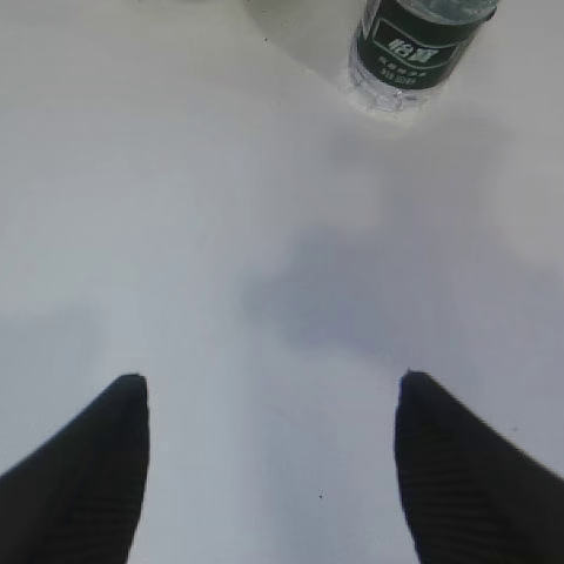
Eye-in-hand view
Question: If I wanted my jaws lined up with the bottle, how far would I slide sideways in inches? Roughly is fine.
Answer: Roughly 3 inches right for the bottle.

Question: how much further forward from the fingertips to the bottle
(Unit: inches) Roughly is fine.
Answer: 8 inches.

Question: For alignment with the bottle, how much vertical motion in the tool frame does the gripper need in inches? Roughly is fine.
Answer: About 3 inches up.

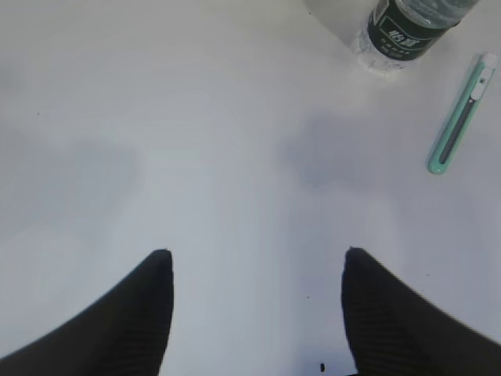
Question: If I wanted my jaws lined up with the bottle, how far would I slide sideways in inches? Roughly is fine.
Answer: Roughly 4 inches right for the bottle.

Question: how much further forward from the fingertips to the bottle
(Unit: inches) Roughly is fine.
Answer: 9 inches.

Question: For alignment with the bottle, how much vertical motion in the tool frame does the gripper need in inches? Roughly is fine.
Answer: About 3 inches up.

